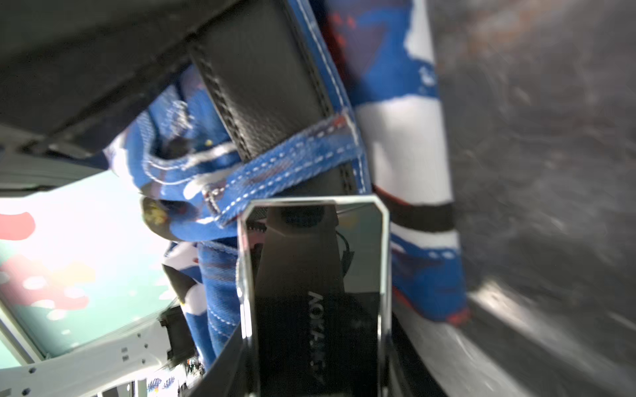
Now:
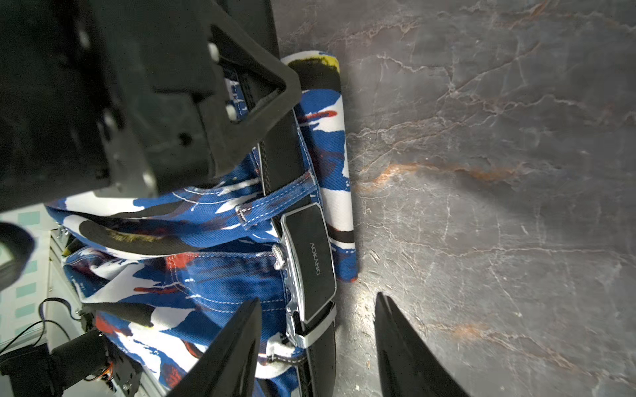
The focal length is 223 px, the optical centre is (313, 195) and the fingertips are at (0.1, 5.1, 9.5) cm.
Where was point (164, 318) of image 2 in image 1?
[195, 302]
